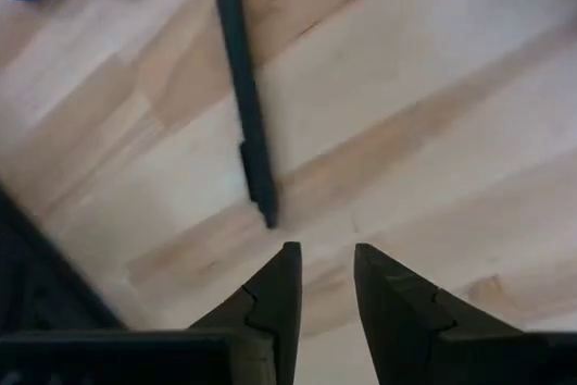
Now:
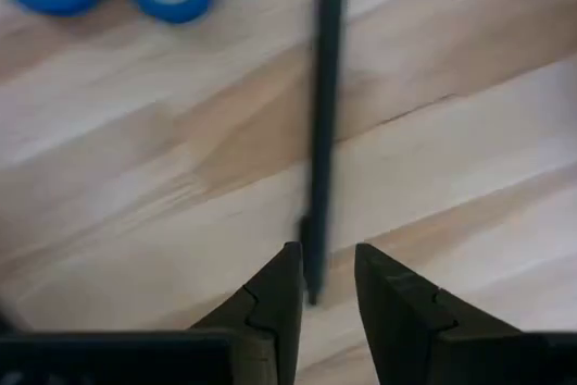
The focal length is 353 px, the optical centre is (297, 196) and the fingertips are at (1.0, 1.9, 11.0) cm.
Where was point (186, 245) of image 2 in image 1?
[161, 178]
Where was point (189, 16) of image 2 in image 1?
out of view
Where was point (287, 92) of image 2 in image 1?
[207, 26]
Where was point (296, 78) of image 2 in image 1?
[209, 12]
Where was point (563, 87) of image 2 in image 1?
out of view
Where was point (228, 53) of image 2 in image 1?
[151, 1]
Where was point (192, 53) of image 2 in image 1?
[125, 8]
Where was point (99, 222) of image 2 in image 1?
[96, 166]
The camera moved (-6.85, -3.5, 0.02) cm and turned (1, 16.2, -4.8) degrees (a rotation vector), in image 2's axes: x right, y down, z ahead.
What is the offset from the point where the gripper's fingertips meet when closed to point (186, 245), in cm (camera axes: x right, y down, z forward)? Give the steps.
In image 1: (161, 178)
Lens distortion: small
Corrected for the turn = (161, 178) rotated by (-1, -16.2, 4.8) degrees = (31, 164)
Shift in x = 31 - 186 = -155 px
Pixels from centre = 31 - 297 = -266 px
Depth = (focal length * move right - pixels from centre * move ahead) / shift = (353 * (-6.85) - (-266) * 0.02) / (-155) = (-2418.05 - (-5.32)) / (-155) = -2412.73 / (-155) = 15.6 cm
Right of the camera = (x - centre x) * depth / focal length = (186 - 297) * 15.6 / 353 = -4.9 cm
Down from the camera = (y - centre y) * depth / focal length = (245 - 196) * 15.6 / 353 = 2.2 cm
From the fingertips = (right, down, depth) - fingertips = (-4.9, 2.2, 15.6) - (1.0, 1.9, 11.0) = (-5.9, 0.3, 4.6) cm
Is that point where the fingertips would close? no
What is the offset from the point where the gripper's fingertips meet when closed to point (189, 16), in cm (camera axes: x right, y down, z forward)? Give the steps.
In image 1: out of view, so can't triangulate
Depth ≈ 11.4 cm
Right of the camera = (x - centre x) * depth / focal length = (189 - 297) * 11.4 / 353 = -3.5 cm
Down from the camera = (y - centre y) * depth / focal length = (16 - 196) * 11.4 / 353 = -5.8 cm
From the fingertips = (right, down, depth) - fingertips = (-3.5, -5.8, 11.4) - (1.0, 1.9, 11.0) = (-4.5, -7.7, 0.4) cm
Is that point where the fingertips would close? no
